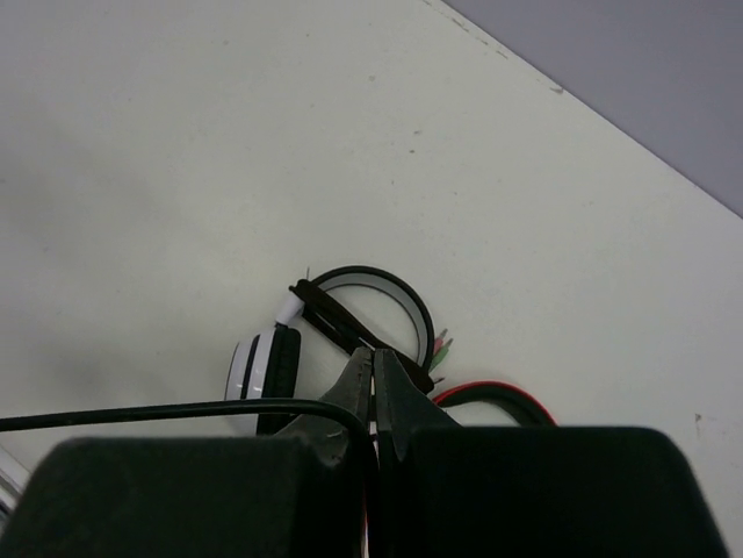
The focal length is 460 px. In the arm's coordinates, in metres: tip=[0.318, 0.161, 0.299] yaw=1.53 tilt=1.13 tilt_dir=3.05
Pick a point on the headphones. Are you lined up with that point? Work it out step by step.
Headphones: at (264, 366)
Spot straight below the gripper: (340, 397)
Gap right in the picture ≈ -0.062 m
Gap up in the picture ≈ 0.018 m
Picture right, in the arm's axes = (cos(yaw), sin(yaw)) = (cos(1.53), sin(1.53)) = (0.041, 0.999)
Picture up, in the arm's axes = (-sin(yaw), cos(yaw)) = (-0.999, 0.041)
Move = gap right × picture right + gap up × picture up = -0.062 × (0.041, 0.999) + 0.018 × (-0.999, 0.041) = (-0.021, -0.061) m
Goal = tip + move = (0.318, 0.161) + (-0.021, -0.061) = (0.297, 0.100) m
Length of the move = √((-0.021)² + (-0.061)²) = 0.065 m
Lined up (within 0.02 m)? 0.065 ≥ 0.02, so no
